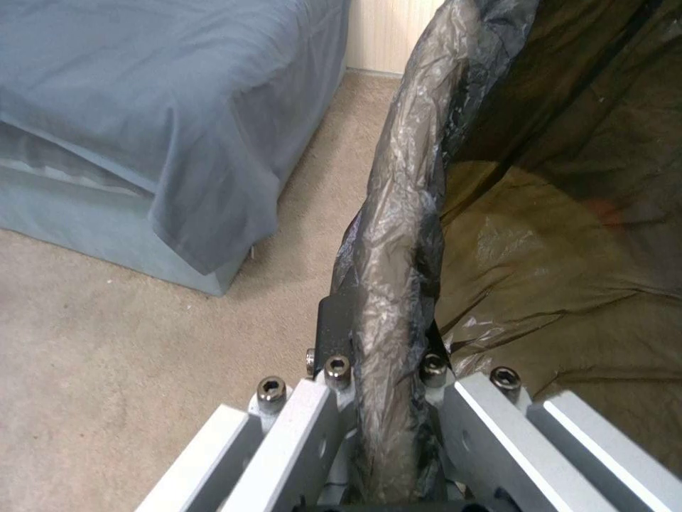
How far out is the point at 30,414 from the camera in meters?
0.50

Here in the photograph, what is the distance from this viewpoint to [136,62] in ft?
1.52

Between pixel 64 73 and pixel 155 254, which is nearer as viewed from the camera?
pixel 64 73

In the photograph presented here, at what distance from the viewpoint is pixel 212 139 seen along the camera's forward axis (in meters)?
0.42

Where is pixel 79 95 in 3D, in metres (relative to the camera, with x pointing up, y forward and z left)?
(0.152, 0.425, 0.319)

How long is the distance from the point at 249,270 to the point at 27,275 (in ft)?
1.36

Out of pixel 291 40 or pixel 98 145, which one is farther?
pixel 291 40

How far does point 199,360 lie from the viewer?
548mm

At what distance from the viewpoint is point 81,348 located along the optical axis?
56.2cm

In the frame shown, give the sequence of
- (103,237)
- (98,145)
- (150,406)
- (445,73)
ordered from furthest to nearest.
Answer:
1. (103,237)
2. (150,406)
3. (98,145)
4. (445,73)

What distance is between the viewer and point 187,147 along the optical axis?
411 mm

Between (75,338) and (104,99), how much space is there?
0.32 metres

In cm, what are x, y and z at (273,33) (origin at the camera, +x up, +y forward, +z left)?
(26.8, 54.5, 10.2)

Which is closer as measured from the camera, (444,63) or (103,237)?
(444,63)

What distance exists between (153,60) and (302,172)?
38.7cm

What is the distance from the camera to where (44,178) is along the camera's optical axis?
55.0 centimetres

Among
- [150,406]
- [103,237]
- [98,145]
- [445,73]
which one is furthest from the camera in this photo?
[103,237]

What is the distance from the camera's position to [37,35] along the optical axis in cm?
52.4

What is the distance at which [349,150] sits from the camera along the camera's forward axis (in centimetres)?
85.0

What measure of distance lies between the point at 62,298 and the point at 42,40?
1.046ft

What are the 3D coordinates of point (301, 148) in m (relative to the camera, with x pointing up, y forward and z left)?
(0.166, 0.690, 0.074)

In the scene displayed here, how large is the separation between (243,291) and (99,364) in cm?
23.6

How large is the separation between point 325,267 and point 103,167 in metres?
0.36
